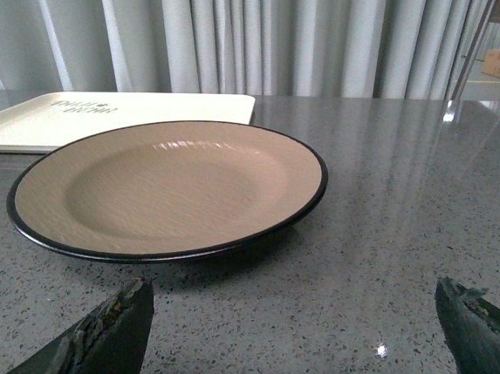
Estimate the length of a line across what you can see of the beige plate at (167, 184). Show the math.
Actual size ≈ 20.9 cm
Edge pixels: (7, 208), (327, 174)
Apparent size = √((327 - 7)² + (208 - 174)²) = 322 px
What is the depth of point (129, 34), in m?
0.642
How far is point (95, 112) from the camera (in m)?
0.565
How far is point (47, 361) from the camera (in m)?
0.066
